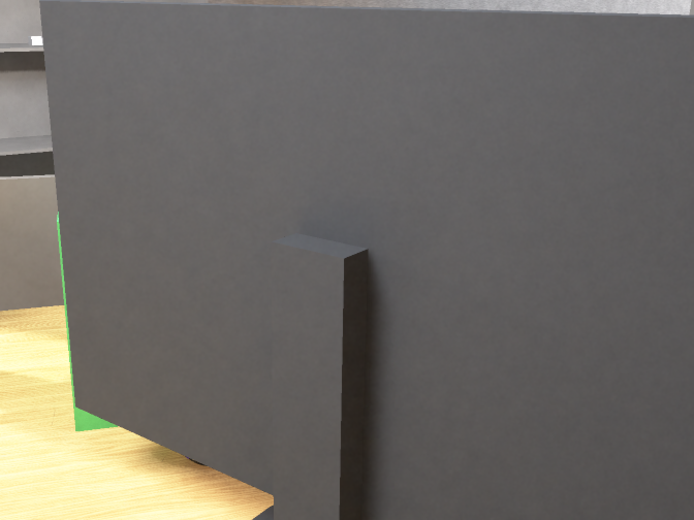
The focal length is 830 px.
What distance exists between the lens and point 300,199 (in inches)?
20.58

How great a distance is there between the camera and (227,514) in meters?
0.710

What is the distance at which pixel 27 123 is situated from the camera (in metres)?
2.107

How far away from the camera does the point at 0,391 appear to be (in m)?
0.920

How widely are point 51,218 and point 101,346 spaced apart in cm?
82.7

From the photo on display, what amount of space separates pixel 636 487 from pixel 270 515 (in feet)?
1.144

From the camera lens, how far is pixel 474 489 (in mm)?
498

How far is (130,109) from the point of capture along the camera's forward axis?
1.950 ft

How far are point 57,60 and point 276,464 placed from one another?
344mm

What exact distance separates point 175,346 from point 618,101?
14.78 inches

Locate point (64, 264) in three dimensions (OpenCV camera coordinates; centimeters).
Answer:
(-23.4, 0.4, 68.6)

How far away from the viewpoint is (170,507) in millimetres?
719

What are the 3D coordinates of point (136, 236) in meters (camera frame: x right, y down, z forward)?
(-0.158, -0.017, 0.624)

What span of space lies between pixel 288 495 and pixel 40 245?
1.034m

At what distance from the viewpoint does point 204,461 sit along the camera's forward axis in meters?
0.640

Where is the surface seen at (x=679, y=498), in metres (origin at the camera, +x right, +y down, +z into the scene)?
(0.169, 0.122, 0.425)

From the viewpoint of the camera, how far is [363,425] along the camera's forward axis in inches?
21.05
